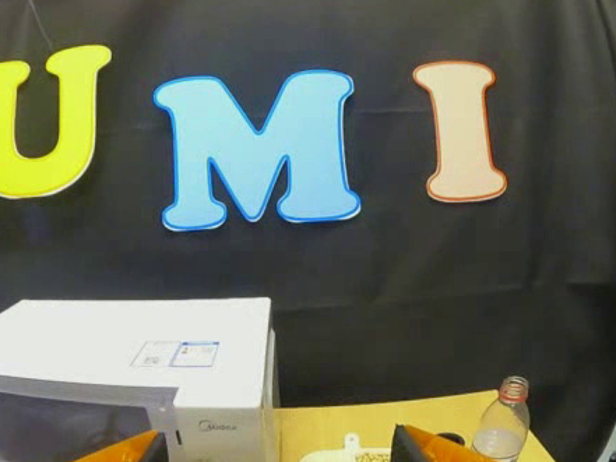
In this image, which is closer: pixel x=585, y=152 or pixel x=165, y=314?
pixel x=165, y=314

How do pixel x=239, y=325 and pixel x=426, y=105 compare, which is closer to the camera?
pixel x=239, y=325

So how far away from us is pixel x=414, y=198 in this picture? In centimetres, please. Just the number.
80.2

